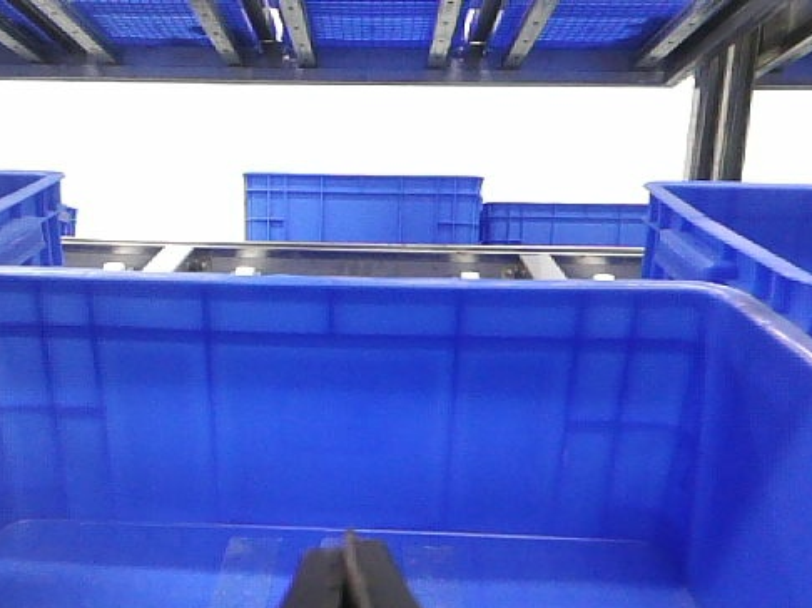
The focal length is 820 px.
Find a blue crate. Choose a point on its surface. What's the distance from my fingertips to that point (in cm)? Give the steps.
Where the fingertips would meet: pixel (350, 607), depth ≈ 11.7 cm
Blue crate: pixel (288, 207), depth ≈ 151.2 cm
Ahead = object depth - fingertip depth = 151.2 - 11.7 = 139.5 cm
Right of the fingertips ≈ -7.8 cm
Down from the fingertips ≈ -35.2 cm
Total distance = √(ahead² + right² + down²) = √(139.5² + (-7.8)² + (-35.2)²) = 144.1 cm
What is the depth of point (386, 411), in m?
0.47
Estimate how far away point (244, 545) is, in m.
0.49
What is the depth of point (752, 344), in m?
0.40
